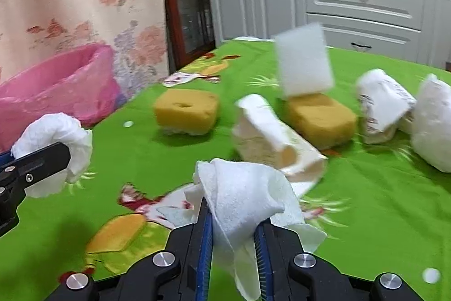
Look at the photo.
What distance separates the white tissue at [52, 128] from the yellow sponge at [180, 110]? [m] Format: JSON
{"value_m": 0.142}
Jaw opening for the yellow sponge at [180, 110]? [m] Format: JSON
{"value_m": 0.068}
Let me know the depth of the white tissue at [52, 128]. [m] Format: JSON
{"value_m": 0.158}
